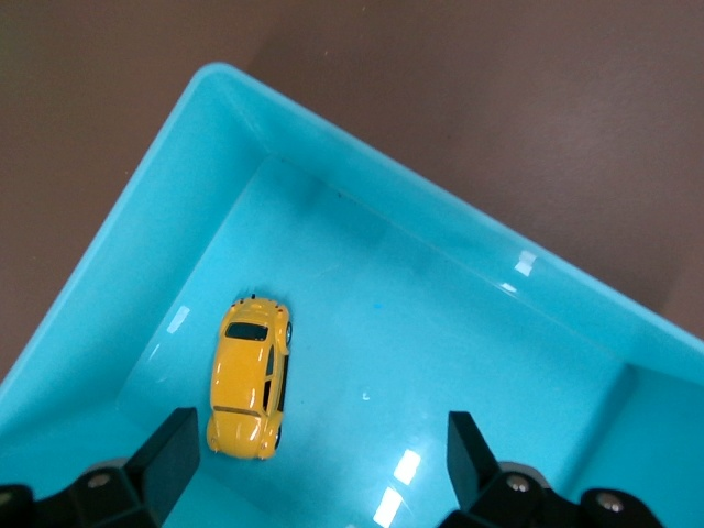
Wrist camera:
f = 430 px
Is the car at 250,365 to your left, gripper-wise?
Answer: yep
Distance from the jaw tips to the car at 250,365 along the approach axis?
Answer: 10.2 centimeters ahead.
